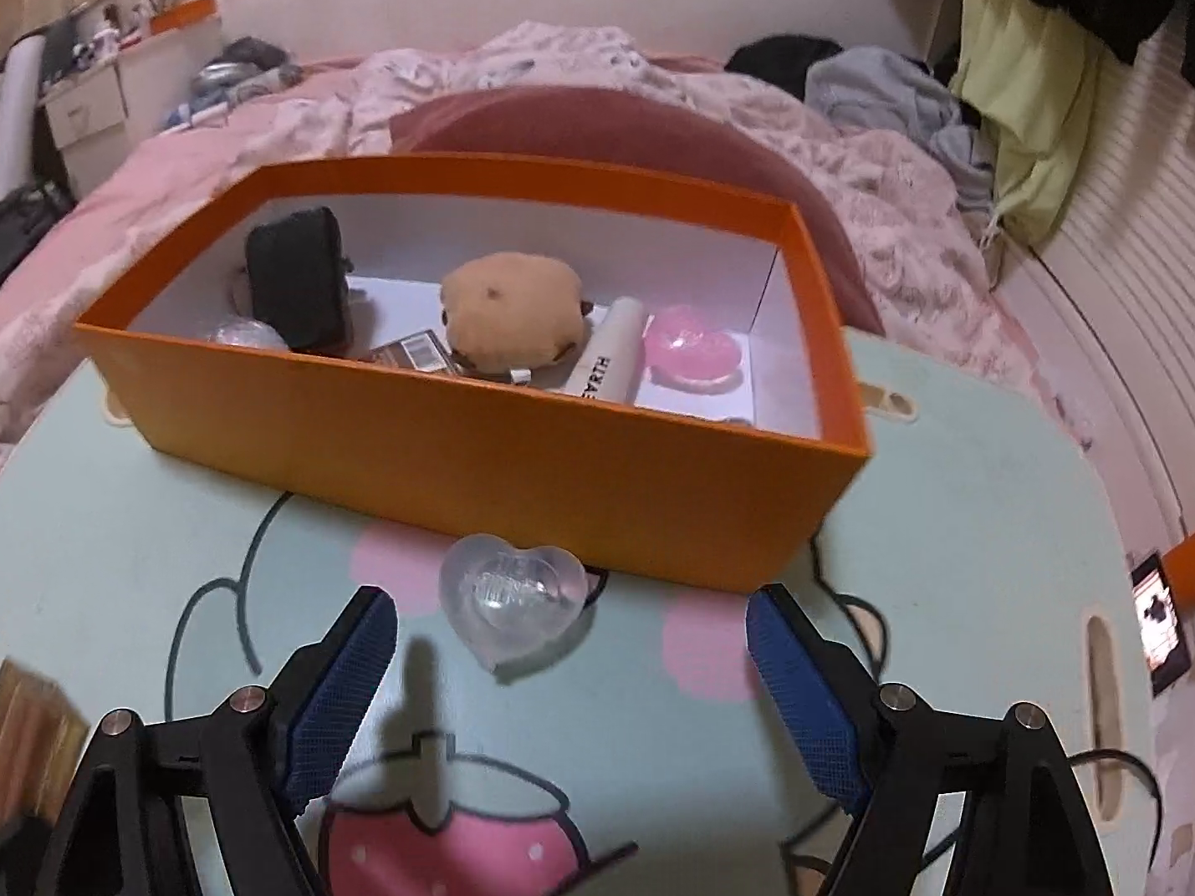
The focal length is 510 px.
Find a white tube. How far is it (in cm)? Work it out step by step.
Position in the image: (605, 369)
Edges: (590, 340), (638, 366)
Span in the image = √((638 − 590)² + (366 − 340)²) = 55 px
Physical span ≈ 1.9 cm
Depth = focal length × physical span / span in the image = 510 × 1.9 / 55 = 17.6 cm
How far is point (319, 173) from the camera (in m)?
0.181
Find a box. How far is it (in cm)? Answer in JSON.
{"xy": [652, 492], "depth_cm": 10.6}
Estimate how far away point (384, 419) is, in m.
0.103
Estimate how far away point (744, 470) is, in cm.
9.5
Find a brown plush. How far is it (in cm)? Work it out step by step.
Position in the image: (508, 308)
Edges: (443, 321), (581, 301)
Span in the image = √((581 − 443)² + (321 − 301)²) = 139 px
Physical span ≈ 5.0 cm
Depth = focal length × physical span / span in the image = 510 × 5.0 / 139 = 18.3 cm
